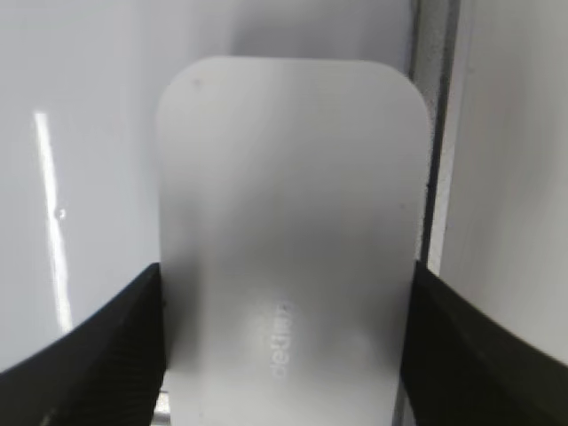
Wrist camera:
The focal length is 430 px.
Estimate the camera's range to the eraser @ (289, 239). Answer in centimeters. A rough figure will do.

About 10 cm.

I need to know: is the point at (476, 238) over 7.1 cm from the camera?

Yes

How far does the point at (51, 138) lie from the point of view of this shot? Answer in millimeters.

Its depth is about 169 mm.

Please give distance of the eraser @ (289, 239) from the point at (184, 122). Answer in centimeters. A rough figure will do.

Somewhere around 4 cm.

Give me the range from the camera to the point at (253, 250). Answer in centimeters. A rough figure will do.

I'd say 10 cm.

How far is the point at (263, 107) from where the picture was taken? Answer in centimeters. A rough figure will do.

About 9 cm.

